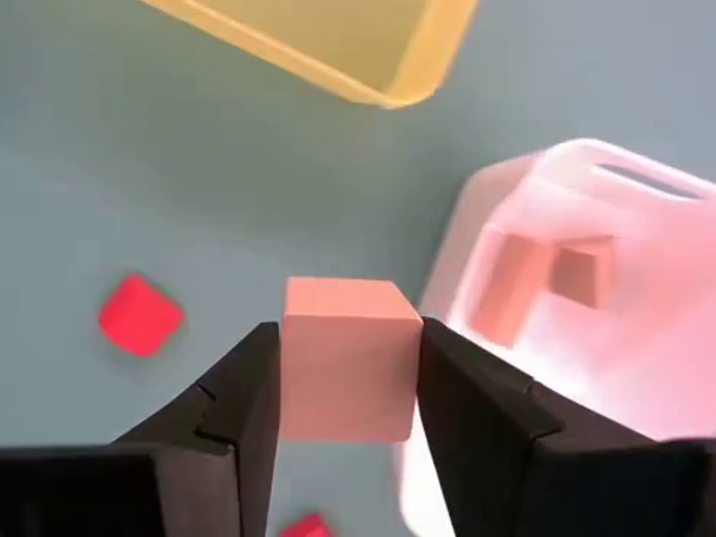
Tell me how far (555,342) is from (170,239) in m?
0.242

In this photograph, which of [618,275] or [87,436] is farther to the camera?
[618,275]

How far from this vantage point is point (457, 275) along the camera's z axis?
250 millimetres

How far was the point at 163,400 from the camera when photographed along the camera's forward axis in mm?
282

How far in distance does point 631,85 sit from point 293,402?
29.4 centimetres

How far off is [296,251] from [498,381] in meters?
0.212

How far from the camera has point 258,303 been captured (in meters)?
0.282

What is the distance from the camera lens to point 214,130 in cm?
25.9

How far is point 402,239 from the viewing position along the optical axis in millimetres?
290

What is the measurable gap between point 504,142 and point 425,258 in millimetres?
81

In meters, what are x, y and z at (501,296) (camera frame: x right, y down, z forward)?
(0.079, 0.015, 0.279)

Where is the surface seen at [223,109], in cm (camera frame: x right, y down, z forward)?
(-7.4, -8.6, 25.8)

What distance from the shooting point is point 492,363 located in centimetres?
8.5

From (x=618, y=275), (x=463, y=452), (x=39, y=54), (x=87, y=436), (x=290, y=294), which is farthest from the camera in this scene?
(x=618, y=275)

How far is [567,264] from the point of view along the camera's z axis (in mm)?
286

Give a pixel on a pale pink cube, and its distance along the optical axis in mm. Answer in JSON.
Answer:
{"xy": [349, 357], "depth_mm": 103}

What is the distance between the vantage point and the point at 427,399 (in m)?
0.095

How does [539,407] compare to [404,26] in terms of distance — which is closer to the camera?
[539,407]
